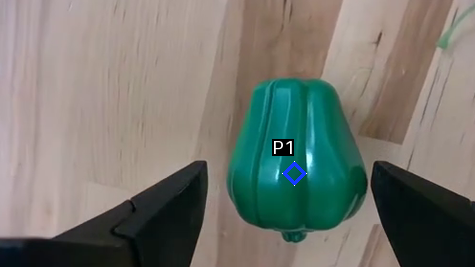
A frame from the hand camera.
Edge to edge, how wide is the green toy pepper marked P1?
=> Just about 4.5 cm.
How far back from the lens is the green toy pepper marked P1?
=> The green toy pepper marked P1 sits about 9.4 cm away.
